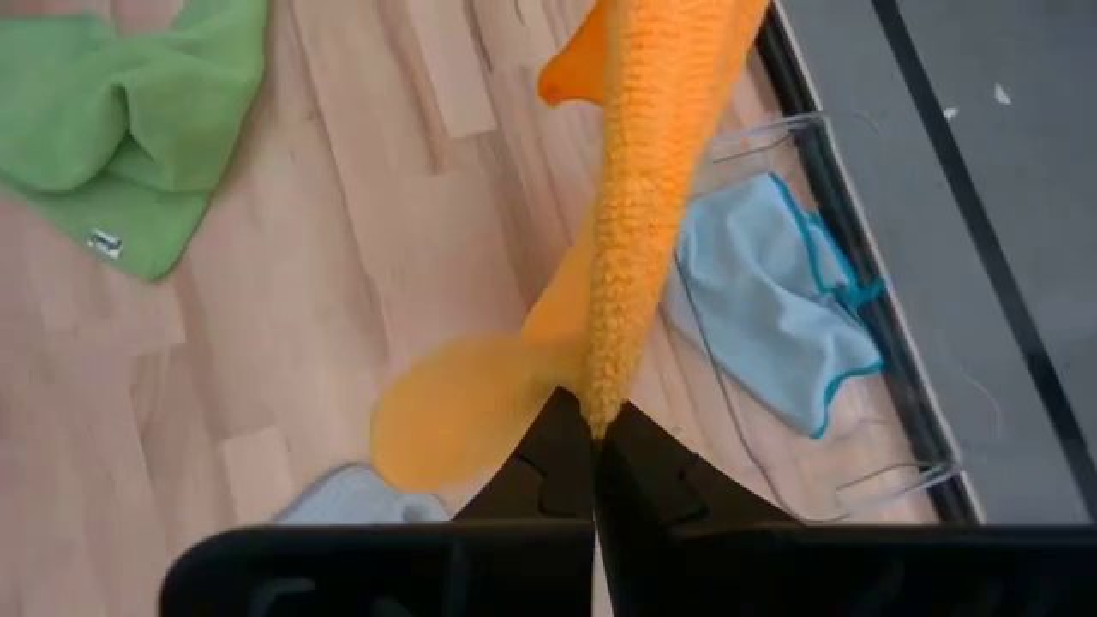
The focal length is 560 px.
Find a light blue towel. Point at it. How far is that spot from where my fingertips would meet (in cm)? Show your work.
Where the fingertips would meet: at (597, 407), depth ≈ 10.9 cm
Light blue towel: at (772, 309), depth ≈ 42.9 cm
Forward = object depth - fingertip depth = 42.9 - 10.9 = 32.0 cm
Right of the fingertips ≈ 16.7 cm
Down from the fingertips ≈ -2.1 cm
Straight-line distance = sqrt(forward^2 + right^2 + down^2) = sqrt(32.0^2 + 16.7^2 + (-2.1)^2) = 36.2 cm
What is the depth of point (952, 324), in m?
1.457
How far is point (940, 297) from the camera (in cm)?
146.4
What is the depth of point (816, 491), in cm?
45.4
